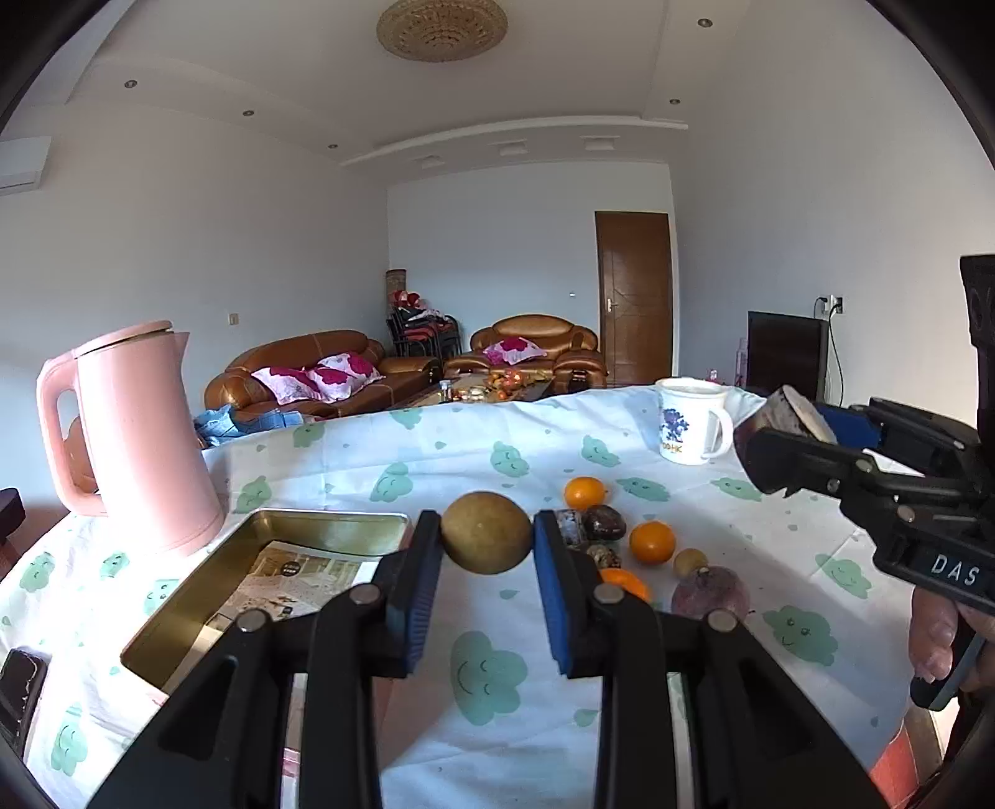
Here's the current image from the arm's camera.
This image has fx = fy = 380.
Which vertical rule-of-thirds line is the white mug farther from: right or left? Left
Which direction, left or right, would the white mug need to go to end up on the other side of the round yellow-green fruit at (485, 532) as seen by the camera? Left
When sorting by increasing size, is it an error if the round yellow-green fruit at (485, 532) comes earlier than the white mug? No
If only a small patch of counter is free, is the round yellow-green fruit at (485, 532) the worse one to put there rather than the white mug? No
Starting a slow upward pan at the bottom of the picture, which would a viewer see before the other: the round yellow-green fruit at (485, 532) or the white mug? The round yellow-green fruit
Nudging the metal tray at (250, 534) so it sits further from the image's vertical centre line means moving it which way, left or right? Left
